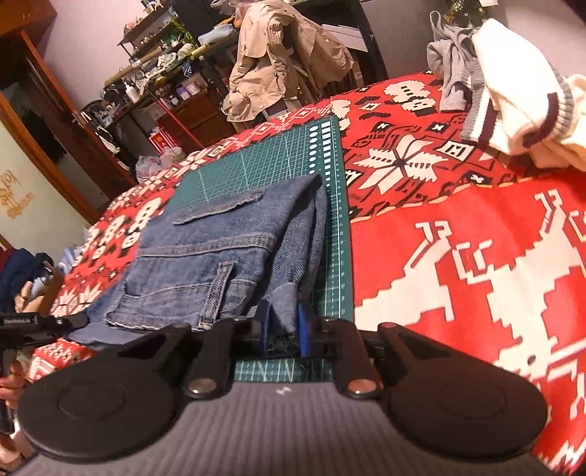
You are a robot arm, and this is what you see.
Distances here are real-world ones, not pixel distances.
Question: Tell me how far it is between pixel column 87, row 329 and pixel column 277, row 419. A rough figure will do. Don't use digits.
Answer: Two hundred eighty-seven millimetres

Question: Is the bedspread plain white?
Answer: No, it is red with black and white patterns.

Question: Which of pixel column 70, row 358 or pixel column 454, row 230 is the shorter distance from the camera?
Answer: Pixel column 454, row 230

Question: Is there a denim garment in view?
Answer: Yes, a blue denim garment is in view.

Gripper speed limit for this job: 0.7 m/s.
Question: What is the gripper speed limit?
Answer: The gripper speed limit is 0.7 m/s.

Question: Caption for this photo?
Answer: Folding denim on a patterned bed

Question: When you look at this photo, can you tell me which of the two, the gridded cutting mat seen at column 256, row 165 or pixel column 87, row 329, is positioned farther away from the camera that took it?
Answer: The gridded cutting mat seen at column 256, row 165

